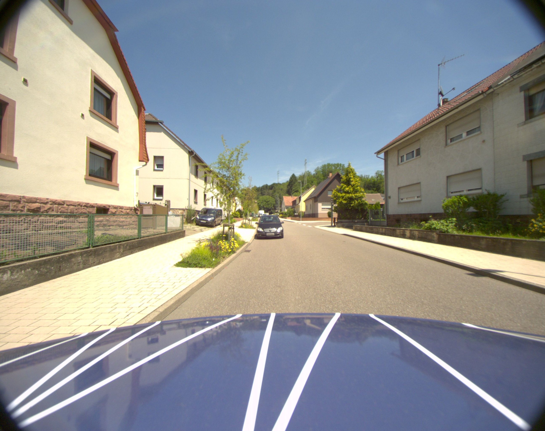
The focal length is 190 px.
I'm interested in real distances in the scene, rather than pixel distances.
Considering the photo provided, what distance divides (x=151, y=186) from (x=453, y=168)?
23.1m

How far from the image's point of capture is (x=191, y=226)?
1752 centimetres

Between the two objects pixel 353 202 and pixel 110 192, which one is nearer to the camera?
pixel 110 192

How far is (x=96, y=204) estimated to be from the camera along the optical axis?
8238mm

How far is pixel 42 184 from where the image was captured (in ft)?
20.3

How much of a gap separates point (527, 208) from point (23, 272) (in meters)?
16.0

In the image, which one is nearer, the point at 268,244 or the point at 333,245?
the point at 333,245

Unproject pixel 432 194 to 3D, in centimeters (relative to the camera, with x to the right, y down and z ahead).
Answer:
(1039, -151, 1253)

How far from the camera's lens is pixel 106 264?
5.40 meters

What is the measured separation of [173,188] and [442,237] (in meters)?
19.9

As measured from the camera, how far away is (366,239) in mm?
11263

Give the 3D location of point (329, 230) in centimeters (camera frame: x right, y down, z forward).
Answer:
(546, 122, 1860)

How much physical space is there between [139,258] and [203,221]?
12101 mm

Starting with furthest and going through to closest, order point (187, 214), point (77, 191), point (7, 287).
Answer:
point (187, 214) > point (77, 191) > point (7, 287)

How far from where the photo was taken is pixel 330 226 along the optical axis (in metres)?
22.6

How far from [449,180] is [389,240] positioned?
524cm

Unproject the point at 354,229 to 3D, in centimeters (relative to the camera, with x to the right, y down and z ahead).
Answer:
(690, 102, 1634)

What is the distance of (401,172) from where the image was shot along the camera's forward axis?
15.2 metres

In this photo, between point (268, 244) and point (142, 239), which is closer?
point (142, 239)

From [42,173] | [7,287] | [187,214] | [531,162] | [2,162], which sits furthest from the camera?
[187,214]

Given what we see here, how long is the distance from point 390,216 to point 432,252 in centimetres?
1022

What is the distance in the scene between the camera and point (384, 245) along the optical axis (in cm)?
910

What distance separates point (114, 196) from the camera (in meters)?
9.27
